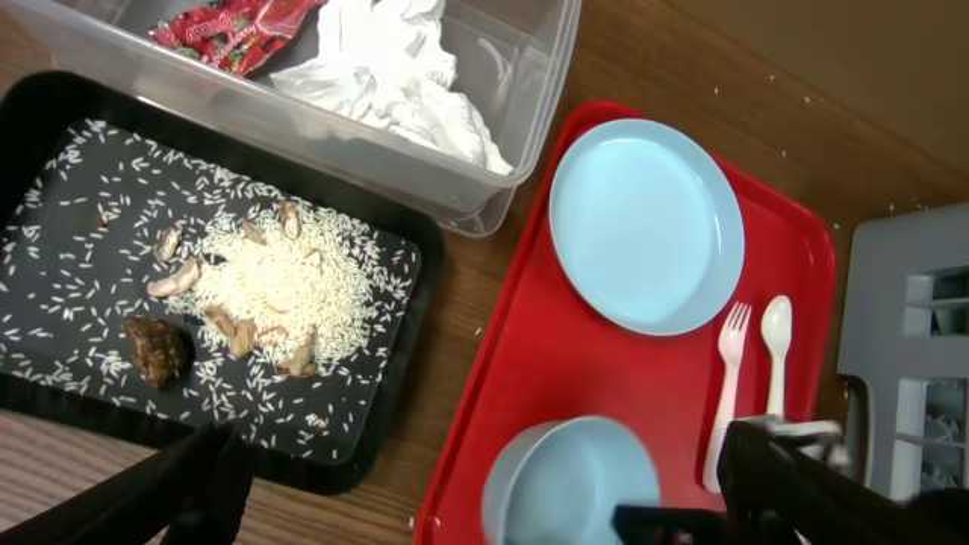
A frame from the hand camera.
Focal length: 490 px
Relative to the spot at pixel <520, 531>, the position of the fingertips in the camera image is higher.
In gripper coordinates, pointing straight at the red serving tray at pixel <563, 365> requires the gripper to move down.
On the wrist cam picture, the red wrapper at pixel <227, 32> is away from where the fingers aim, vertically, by 2.9 inches up.
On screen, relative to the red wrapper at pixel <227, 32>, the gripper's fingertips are lower.
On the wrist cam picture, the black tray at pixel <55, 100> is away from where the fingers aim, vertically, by 1.4 inches up.
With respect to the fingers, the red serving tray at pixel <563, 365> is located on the right.
